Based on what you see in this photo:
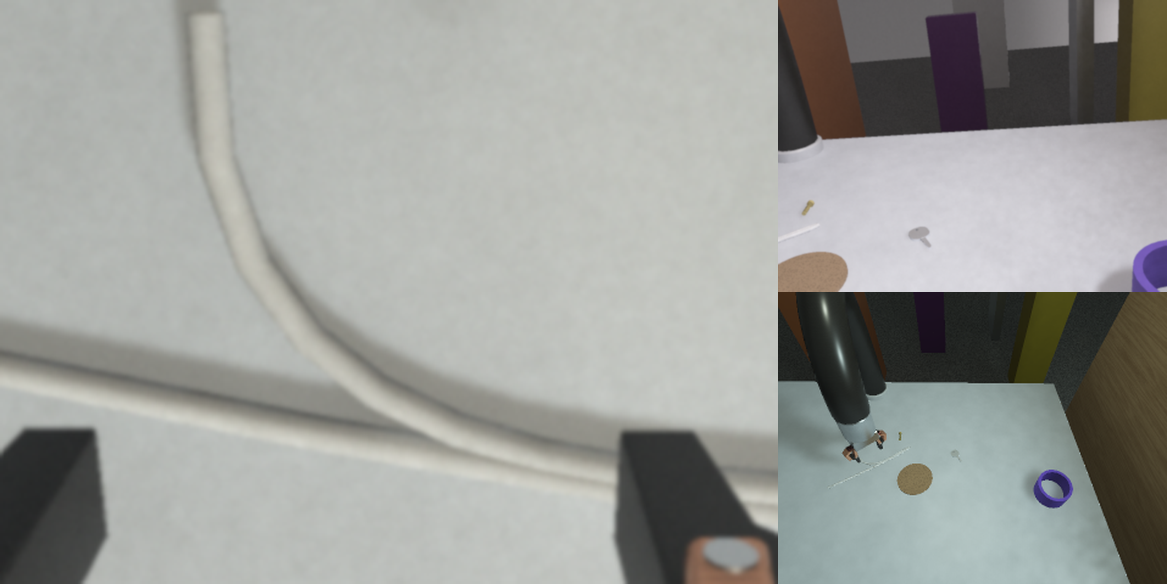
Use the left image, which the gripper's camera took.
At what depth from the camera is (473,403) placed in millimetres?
177

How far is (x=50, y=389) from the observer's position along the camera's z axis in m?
0.177

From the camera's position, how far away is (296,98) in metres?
0.165

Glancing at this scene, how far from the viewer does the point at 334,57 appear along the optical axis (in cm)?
16.2

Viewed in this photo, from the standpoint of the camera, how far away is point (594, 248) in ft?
0.549

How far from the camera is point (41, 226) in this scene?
174 millimetres

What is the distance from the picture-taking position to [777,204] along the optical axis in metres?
0.163
